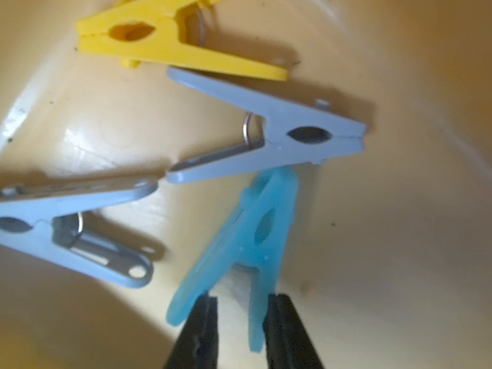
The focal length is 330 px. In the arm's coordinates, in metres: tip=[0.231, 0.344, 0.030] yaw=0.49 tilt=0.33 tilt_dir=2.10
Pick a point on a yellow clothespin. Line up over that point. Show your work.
Yellow clothespin: pixel (139, 31)
Spot straight below the gripper: (241, 295)
Offset right in the picture ≈ -0.030 m
Offset up in the picture ≈ 0.078 m
Picture right, in the arm's axes = (cos(yaw), sin(yaw)) = (cos(0.49), sin(0.49)) = (0.882, 0.471)
Picture up, in the arm's axes = (-sin(yaw), cos(yaw)) = (-0.471, 0.882)
Move = offset right × picture right + offset up × picture up = -0.030 × (0.882, 0.471) + 0.078 × (-0.471, 0.882) = (-0.063, 0.055) m
Goal = tip + move = (0.231, 0.344) + (-0.063, 0.055) = (0.168, 0.399) m
Length of the move = √((-0.063)² + 0.055²) = 0.084 m
Already lined up (within 0.02 m)? 0.084 ≥ 0.02, so no
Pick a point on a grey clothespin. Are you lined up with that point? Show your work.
Grey clothespin: pixel (29, 219)
Spot straight below the gripper: (241, 295)
Offset right in the picture ≈ -0.064 m
Offset up in the picture ≈ 0.026 m
Picture right, in the arm's axes = (cos(yaw), sin(yaw)) = (cos(0.49), sin(0.49)) = (0.882, 0.471)
Picture up, in the arm's axes = (-sin(yaw), cos(yaw)) = (-0.471, 0.882)
Move = offset right × picture right + offset up × picture up = -0.064 × (0.882, 0.471) + 0.026 × (-0.471, 0.882) = (-0.069, -0.007) m
Goal = tip + move = (0.231, 0.344) + (-0.069, -0.007) = (0.162, 0.337) m
Length of the move = √((-0.069)² + (-0.007)²) = 0.069 m
Lined up (within 0.02 m)? 0.069 ≥ 0.02, so no
